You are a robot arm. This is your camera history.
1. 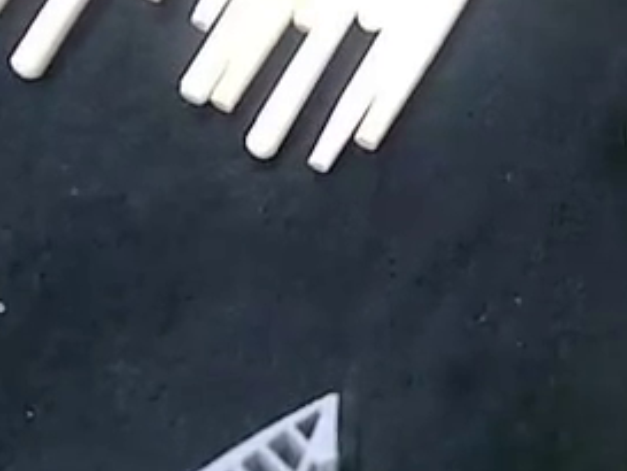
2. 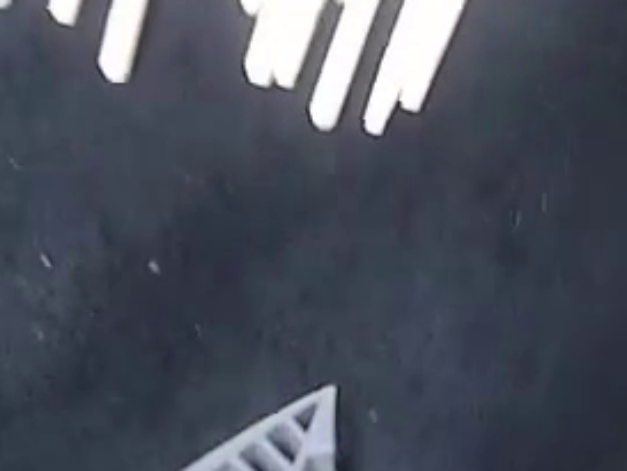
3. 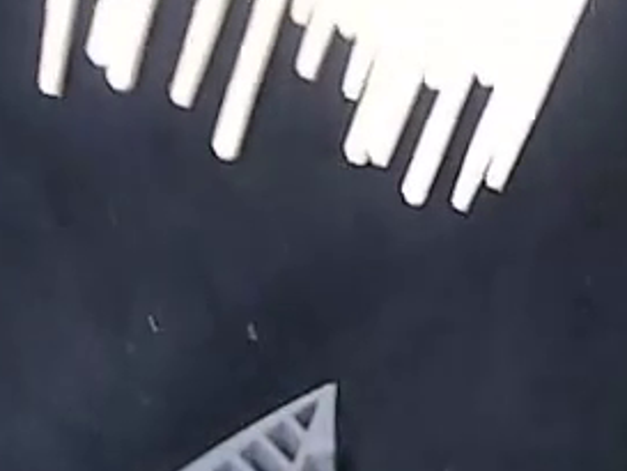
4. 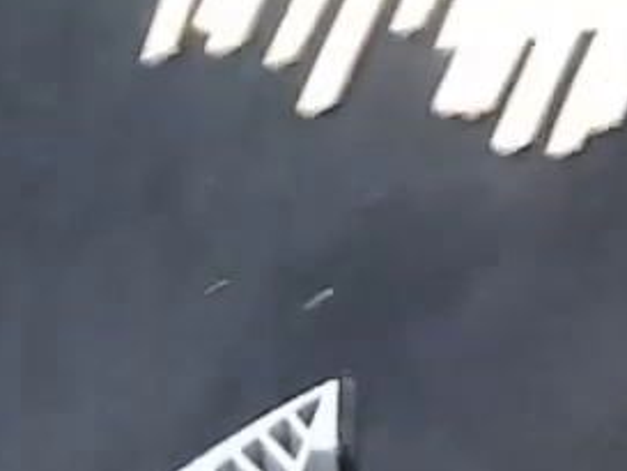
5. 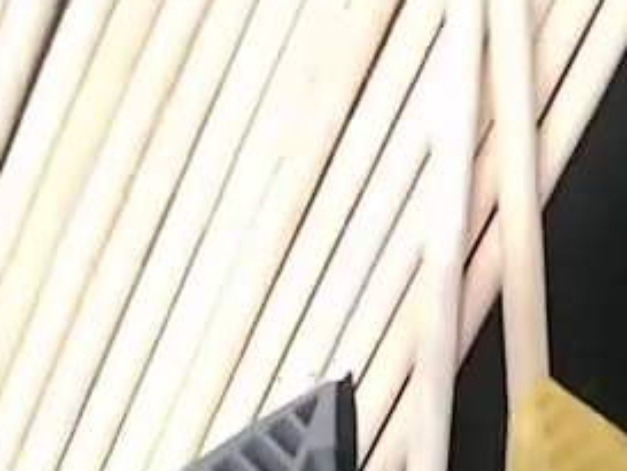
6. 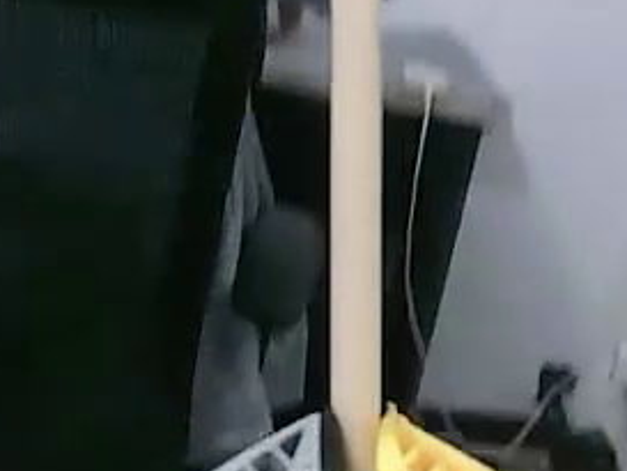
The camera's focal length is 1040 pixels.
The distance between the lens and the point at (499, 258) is 1647 mm.
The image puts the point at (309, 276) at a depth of 936 mm.
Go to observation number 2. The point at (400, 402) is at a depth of 243 mm.
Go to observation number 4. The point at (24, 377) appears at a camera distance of 231 mm.
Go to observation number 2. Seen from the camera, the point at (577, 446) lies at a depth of 242 mm.
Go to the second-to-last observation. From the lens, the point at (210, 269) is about 144 mm away.
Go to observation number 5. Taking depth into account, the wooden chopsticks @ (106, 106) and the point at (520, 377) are 67 mm apart.
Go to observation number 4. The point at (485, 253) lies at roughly 210 mm from the camera.
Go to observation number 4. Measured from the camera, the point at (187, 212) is 230 mm away.
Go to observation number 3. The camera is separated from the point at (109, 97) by 244 mm.
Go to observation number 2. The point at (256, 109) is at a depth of 224 mm.
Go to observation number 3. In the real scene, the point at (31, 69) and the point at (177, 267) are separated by 56 mm, point to point.
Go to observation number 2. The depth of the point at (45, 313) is 244 mm.
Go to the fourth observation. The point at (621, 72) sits 211 mm from the camera.
